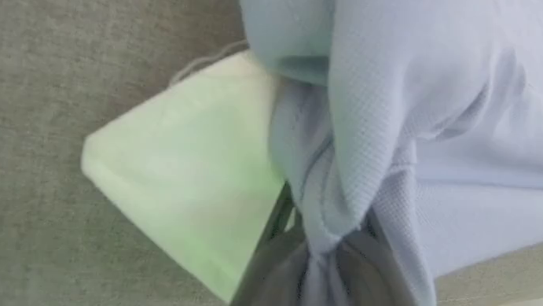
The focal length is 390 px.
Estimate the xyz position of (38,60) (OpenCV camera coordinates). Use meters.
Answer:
(-0.059, -0.024, 0.103)

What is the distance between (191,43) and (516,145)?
14.4cm

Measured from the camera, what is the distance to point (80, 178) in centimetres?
11.1

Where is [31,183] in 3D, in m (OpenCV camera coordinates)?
(-0.063, 0.008, 0.105)

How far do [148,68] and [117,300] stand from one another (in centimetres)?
7.1

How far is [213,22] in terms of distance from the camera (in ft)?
0.407

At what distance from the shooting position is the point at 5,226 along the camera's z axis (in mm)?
104

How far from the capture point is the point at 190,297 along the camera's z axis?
132 mm

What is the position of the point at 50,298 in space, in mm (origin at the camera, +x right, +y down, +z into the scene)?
(-62, 41, 112)

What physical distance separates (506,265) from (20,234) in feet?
0.904

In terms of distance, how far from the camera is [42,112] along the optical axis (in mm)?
105

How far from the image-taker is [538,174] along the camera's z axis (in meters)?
0.182

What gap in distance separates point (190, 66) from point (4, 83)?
4.7cm

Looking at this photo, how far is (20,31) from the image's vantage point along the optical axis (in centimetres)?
10.0

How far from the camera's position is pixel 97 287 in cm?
11.7

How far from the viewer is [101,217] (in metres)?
0.115
